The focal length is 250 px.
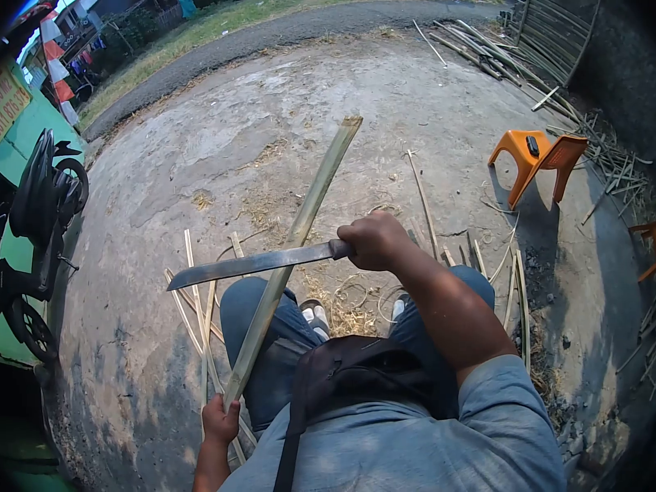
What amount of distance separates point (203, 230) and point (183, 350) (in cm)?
50.3

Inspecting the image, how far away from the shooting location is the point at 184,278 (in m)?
0.34

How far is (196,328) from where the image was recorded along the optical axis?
2.669ft

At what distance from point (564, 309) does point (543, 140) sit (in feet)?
2.49

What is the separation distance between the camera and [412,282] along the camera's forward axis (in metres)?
0.36

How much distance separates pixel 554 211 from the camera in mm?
831

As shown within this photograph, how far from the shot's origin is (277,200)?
1.01 meters

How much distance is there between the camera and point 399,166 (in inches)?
40.05

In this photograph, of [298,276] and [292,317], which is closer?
[292,317]

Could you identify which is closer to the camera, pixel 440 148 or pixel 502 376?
pixel 502 376

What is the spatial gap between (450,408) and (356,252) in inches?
12.37

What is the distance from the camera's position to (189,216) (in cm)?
102.0

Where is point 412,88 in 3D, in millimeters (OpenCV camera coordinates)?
(506, -946, 1238)

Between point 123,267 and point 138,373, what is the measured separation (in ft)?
1.70

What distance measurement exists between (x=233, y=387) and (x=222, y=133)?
1.34 metres

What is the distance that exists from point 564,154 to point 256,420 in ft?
4.28

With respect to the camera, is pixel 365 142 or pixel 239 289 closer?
pixel 239 289

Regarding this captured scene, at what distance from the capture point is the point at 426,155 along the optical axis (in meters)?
1.03

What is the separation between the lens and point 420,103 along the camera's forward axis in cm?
118.3

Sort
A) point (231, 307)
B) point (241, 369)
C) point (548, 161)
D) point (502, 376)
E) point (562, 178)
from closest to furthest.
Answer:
point (502, 376)
point (241, 369)
point (231, 307)
point (548, 161)
point (562, 178)

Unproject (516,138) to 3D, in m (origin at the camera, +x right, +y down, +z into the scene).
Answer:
(0.802, -0.462, 0.779)

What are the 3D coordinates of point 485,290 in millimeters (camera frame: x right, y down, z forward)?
(303, 84, 411)

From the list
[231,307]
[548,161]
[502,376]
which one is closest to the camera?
[502,376]
